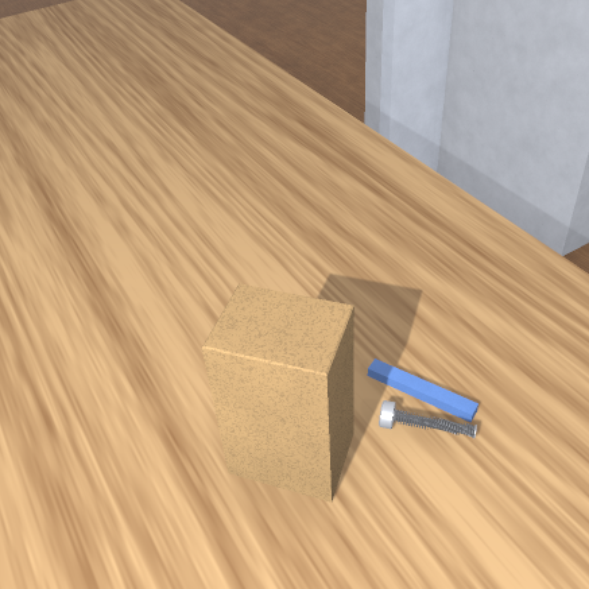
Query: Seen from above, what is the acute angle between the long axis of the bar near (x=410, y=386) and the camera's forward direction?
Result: Roughly 54°
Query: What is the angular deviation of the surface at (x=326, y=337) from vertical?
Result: Roughly 90°
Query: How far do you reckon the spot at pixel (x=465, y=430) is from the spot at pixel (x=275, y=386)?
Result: Roughly 12.8 centimeters
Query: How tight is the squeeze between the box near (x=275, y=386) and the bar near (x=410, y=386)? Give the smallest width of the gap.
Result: Roughly 4.1 centimeters
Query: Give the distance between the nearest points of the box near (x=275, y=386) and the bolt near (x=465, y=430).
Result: Roughly 1.4 centimeters
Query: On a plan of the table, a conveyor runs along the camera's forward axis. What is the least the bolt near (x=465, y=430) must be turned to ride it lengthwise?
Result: Roughly 71°
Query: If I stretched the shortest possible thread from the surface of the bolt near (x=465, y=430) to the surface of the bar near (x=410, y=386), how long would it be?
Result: Roughly 0.7 centimeters
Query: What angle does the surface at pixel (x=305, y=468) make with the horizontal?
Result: Roughly 90°
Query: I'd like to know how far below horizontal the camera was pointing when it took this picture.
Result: Roughly 43°
